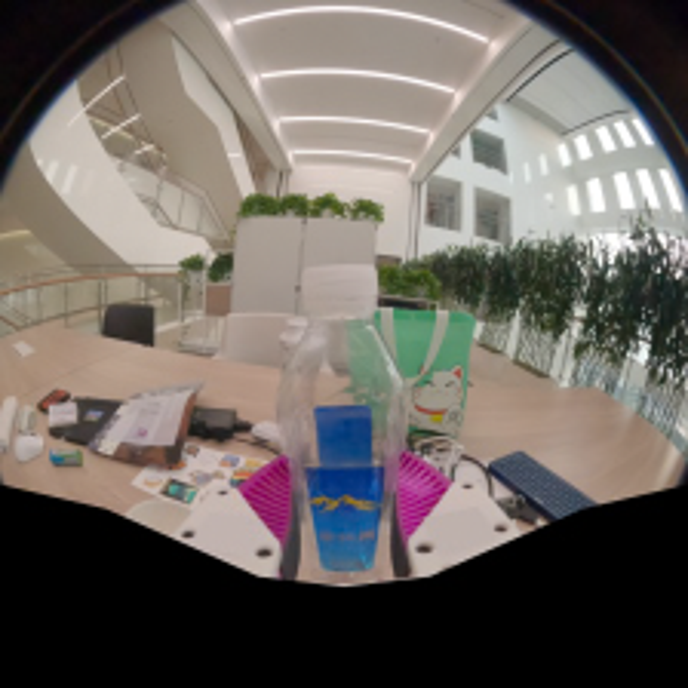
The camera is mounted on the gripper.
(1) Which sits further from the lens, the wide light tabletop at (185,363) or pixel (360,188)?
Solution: I'd go with pixel (360,188).
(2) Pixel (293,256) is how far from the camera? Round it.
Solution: Looks like 9ft.
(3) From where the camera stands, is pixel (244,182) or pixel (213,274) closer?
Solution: Pixel (213,274) is nearer.
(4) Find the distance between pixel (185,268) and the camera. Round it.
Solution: Roughly 10ft from the viewpoint.
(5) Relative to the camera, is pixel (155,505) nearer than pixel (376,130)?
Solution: Yep
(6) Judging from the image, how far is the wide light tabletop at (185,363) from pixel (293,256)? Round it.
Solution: Somewhere around 7ft.
